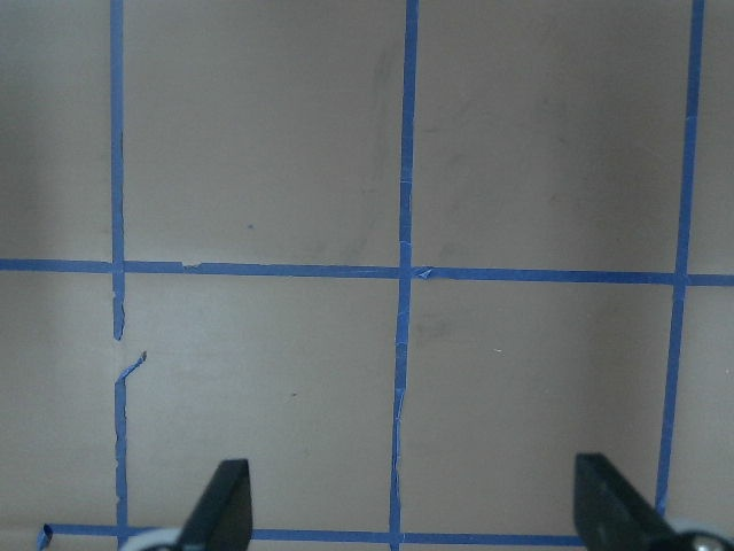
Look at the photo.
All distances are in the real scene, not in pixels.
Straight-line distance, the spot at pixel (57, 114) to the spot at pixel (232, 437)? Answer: roughly 311 mm
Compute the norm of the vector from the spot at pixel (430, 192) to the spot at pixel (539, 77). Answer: roughly 130 mm
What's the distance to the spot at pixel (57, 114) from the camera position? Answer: roughly 443 mm
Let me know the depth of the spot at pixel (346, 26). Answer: roughly 438 mm
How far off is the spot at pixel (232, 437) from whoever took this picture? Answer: roughly 467 mm
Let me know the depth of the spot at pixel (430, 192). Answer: roughly 450 mm
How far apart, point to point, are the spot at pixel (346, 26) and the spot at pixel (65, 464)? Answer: roughly 448 mm
